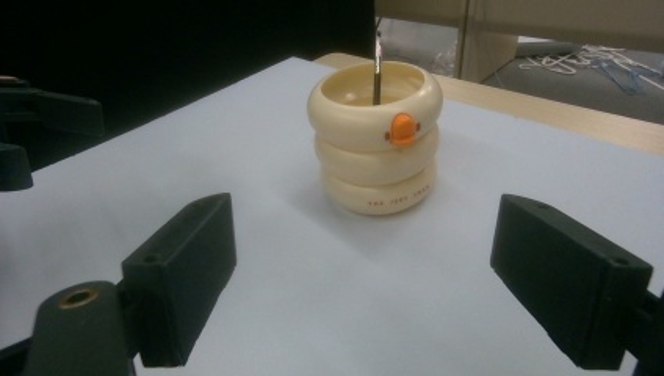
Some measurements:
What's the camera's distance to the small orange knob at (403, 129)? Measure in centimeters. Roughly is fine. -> about 22 centimeters
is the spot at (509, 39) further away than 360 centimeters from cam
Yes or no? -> no
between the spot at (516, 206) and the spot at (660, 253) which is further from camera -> the spot at (660, 253)
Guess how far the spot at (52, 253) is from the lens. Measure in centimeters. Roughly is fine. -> about 30 centimeters
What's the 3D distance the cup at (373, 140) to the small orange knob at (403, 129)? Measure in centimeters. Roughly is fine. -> about 2 centimeters
